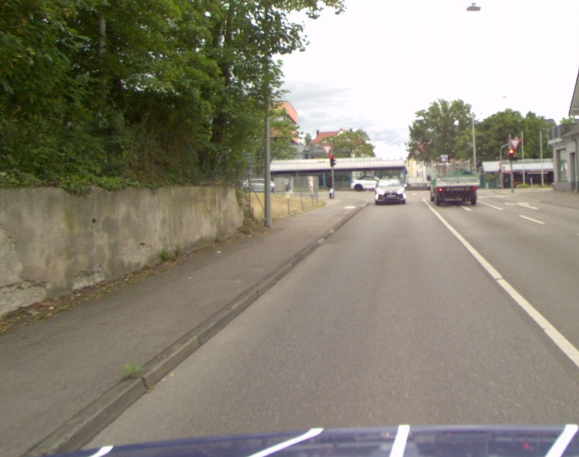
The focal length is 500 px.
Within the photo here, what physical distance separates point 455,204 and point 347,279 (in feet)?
56.8

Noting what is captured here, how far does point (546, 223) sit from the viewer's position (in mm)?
13825

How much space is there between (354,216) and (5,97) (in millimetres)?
14602

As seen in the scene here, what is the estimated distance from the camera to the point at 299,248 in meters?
11.8

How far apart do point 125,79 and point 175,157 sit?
236 cm

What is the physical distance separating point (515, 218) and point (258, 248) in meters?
9.23

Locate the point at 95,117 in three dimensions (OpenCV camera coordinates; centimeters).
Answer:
(-294, -182, 874)

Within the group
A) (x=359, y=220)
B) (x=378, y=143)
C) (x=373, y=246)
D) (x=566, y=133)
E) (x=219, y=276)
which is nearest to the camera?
(x=219, y=276)

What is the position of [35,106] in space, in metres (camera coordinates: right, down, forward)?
(-3.02, -1.56, 6.99)

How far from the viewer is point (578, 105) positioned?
35.5 m

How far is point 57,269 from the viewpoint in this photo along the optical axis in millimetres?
7430

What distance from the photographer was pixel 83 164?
8174mm

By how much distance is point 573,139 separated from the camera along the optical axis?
85.6 feet

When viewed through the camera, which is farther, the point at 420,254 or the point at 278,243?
the point at 278,243

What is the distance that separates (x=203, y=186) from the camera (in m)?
12.7

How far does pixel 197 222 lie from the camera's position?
11.6 m

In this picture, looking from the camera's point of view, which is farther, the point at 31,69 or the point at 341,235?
the point at 341,235

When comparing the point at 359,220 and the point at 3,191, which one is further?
the point at 359,220

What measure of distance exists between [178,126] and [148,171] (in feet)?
4.72

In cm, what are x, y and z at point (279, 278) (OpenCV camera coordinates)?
(-6, 81, 862)

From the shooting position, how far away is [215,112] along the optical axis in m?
12.7

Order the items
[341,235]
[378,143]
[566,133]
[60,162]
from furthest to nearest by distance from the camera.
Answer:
[378,143]
[566,133]
[341,235]
[60,162]

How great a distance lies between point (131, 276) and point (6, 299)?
247 cm
